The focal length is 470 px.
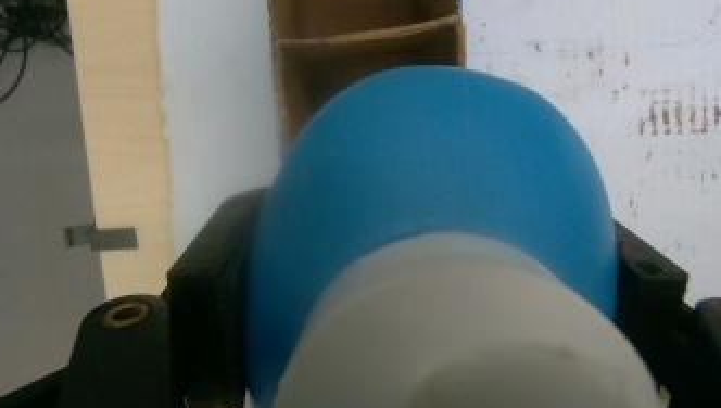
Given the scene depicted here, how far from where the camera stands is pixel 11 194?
1123mm

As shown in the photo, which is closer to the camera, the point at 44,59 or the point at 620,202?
the point at 620,202

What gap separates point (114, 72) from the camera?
420mm

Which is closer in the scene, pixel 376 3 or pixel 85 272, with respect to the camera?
pixel 376 3

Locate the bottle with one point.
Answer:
[439, 200]

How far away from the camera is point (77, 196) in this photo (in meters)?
1.119

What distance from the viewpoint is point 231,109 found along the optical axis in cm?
41.6

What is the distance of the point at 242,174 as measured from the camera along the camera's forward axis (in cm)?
42.6

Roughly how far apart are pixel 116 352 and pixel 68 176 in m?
1.248

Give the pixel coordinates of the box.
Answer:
(363, 29)

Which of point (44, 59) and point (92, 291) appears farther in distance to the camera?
point (92, 291)

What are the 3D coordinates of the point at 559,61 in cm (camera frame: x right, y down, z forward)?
(17.1, -12.3, 40.3)

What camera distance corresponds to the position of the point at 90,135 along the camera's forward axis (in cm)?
43.2

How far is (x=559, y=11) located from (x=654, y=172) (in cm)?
16.6

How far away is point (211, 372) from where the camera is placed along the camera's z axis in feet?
0.244

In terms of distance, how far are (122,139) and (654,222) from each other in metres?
0.493

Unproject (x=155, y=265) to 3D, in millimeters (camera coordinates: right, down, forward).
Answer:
(-198, 60, 454)

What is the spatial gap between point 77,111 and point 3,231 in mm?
357

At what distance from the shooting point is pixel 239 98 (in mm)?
414
